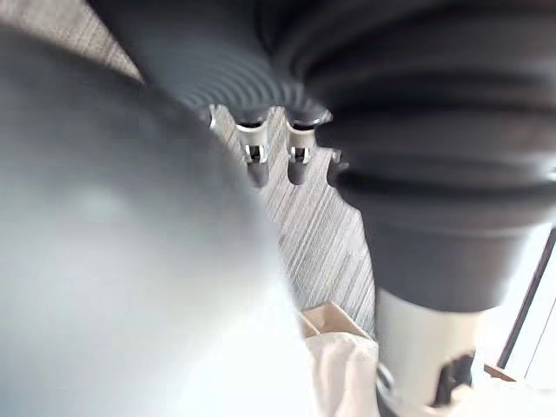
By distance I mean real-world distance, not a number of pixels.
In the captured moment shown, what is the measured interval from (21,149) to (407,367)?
121mm

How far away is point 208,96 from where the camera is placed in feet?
0.288

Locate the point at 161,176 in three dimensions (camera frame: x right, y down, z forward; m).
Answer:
(-0.040, -0.013, 0.085)

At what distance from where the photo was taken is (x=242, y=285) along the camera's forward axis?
0.101 m

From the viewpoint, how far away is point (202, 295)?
0.079m

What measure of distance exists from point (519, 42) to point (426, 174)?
0.024 m

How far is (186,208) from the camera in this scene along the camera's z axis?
88 millimetres

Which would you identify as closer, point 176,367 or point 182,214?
point 176,367

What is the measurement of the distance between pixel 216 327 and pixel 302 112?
0.258 ft

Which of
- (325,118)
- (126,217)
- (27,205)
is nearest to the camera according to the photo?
(27,205)

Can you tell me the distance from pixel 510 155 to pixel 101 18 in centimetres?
9.8

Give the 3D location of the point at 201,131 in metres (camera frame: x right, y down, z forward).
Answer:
(-0.035, -0.036, 0.110)

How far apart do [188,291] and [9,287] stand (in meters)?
0.037

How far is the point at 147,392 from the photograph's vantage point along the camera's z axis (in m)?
0.051

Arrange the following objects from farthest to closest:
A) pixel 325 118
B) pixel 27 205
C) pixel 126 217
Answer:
pixel 325 118 → pixel 126 217 → pixel 27 205

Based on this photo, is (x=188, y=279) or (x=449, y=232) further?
(x=188, y=279)

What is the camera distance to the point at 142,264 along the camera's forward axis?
0.062m

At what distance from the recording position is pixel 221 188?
0.363 feet

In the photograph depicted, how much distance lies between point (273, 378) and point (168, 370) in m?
0.062

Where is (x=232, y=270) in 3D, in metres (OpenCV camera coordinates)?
(-0.020, 0.020, 0.097)

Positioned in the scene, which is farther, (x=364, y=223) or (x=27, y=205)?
(x=364, y=223)

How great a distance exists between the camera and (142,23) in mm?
64

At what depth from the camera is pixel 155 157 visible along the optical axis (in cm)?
8.6
